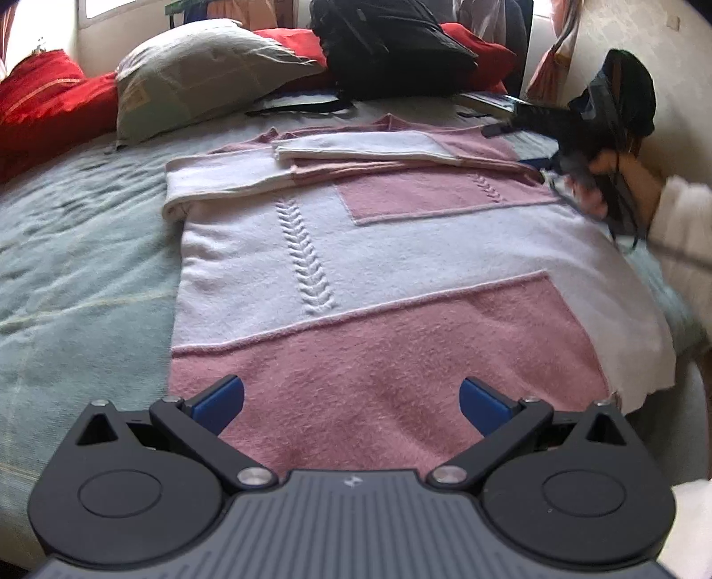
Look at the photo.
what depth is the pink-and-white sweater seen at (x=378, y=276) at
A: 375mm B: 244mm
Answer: B
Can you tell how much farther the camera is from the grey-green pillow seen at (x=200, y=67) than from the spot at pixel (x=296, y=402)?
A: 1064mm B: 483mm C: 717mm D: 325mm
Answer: D
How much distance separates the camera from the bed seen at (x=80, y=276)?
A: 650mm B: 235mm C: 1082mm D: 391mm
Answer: B
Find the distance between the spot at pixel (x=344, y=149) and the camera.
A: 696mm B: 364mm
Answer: B
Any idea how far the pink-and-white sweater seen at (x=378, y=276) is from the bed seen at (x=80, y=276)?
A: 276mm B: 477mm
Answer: A
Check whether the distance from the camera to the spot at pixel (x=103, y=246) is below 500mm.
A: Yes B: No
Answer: A
